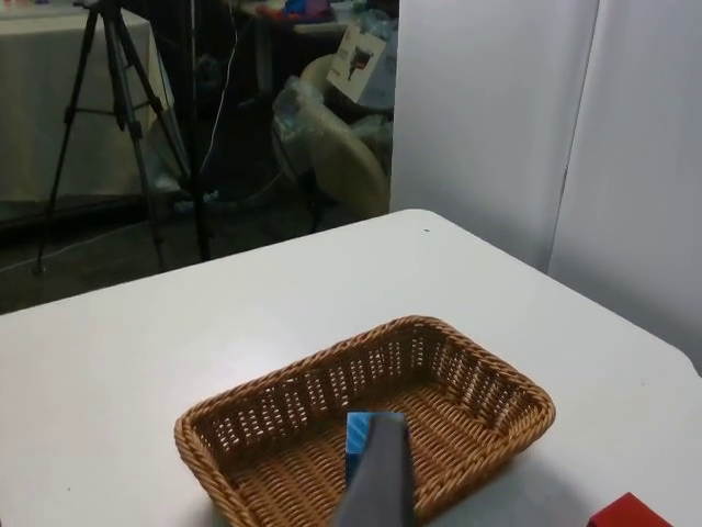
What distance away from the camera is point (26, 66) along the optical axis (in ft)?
7.414

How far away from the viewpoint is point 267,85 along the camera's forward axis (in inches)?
112.02

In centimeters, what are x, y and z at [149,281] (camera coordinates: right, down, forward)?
(-26.6, -0.2, 89.3)

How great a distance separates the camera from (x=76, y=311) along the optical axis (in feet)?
2.714

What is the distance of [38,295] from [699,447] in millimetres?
2112

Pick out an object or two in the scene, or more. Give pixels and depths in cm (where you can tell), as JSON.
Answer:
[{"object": "basket", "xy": [274, 423], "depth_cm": 62.7}, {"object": "counter", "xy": [133, 351], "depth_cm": 75.8}, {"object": "blue cube", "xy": [359, 445]}, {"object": "red cube", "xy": [629, 514]}]

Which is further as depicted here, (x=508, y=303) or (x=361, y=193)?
(x=361, y=193)

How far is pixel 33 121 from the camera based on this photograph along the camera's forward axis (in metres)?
2.357

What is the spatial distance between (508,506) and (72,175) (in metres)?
2.356

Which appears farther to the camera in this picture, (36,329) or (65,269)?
(65,269)

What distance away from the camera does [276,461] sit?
60.7 cm

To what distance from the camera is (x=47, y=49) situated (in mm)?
2270

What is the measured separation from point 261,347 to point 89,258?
1.933 meters

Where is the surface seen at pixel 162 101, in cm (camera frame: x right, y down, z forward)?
(-68.7, -66.7, 247.6)

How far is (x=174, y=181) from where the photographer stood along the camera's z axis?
2673mm

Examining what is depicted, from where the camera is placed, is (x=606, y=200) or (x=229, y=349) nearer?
(x=229, y=349)

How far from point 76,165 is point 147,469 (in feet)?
7.141

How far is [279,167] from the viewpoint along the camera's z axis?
2772 millimetres
